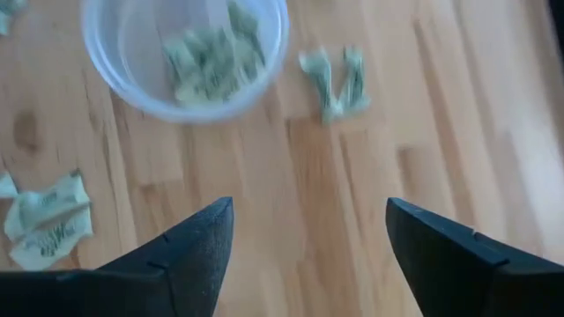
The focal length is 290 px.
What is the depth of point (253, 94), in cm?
15.7
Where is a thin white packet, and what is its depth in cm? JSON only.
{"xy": [48, 245], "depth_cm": 21.0}
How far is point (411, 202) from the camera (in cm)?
24.9
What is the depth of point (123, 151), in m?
0.225
